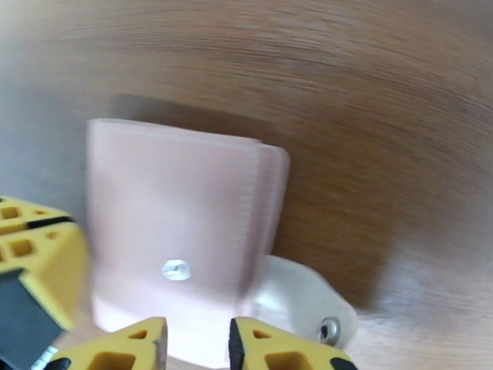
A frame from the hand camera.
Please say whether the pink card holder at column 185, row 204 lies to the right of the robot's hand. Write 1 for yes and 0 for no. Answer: 0
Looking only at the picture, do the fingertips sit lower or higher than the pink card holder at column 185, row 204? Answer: lower
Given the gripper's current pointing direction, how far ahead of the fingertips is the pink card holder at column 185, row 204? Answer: 38 mm
